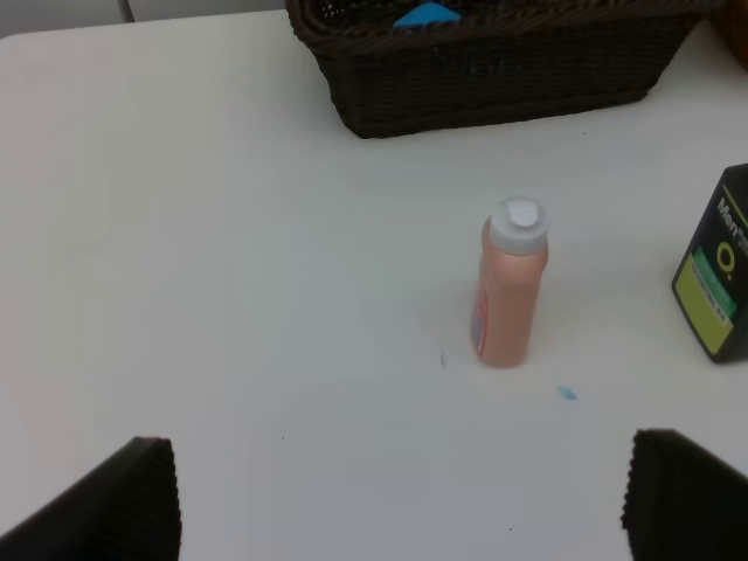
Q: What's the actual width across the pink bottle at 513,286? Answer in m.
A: It measures about 0.032m.
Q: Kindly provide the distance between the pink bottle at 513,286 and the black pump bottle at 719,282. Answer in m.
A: I get 0.121m.
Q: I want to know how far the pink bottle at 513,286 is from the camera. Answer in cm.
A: 35.7cm from the camera.
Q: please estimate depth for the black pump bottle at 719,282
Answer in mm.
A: It's roughly 388mm from the lens.
